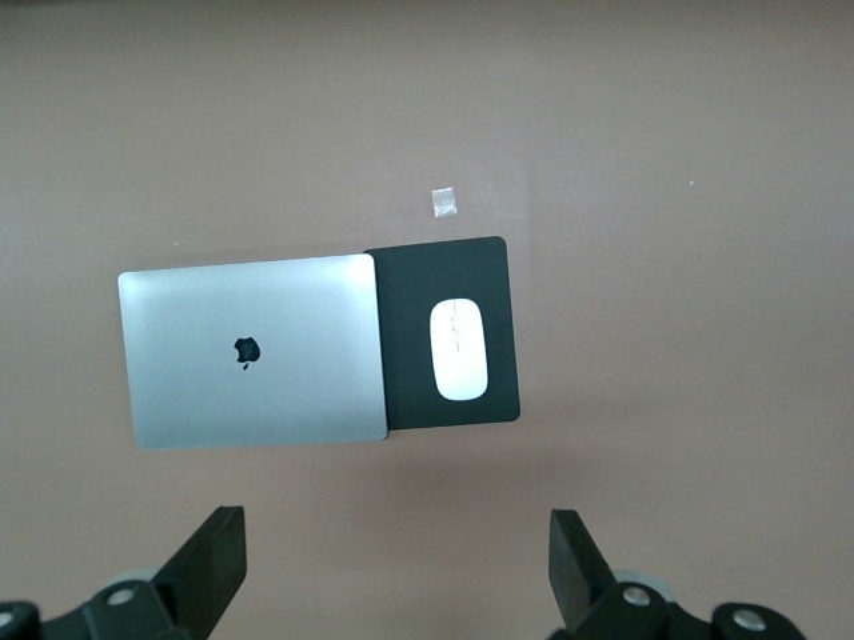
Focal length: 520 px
> What offset, measured in the gripper's frame, separates the fingertips from the mouse at (458, 346)?
That's 40 millimetres to the right, 4 millimetres up and 414 millimetres forward.
